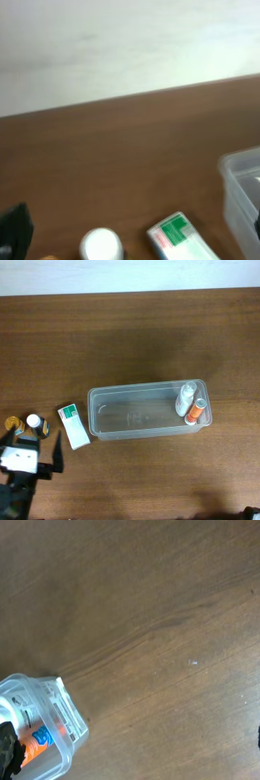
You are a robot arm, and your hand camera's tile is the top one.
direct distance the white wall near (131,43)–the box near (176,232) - 18.0 in
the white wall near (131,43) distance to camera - 22.9 in
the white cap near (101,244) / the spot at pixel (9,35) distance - 20.9 in
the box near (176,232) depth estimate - 11.1 in
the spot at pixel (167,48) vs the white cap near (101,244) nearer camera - The white cap near (101,244)
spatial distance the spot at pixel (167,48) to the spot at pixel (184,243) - 18.6 in
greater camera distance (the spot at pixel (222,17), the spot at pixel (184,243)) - The spot at pixel (222,17)
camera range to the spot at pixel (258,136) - 17.3 in
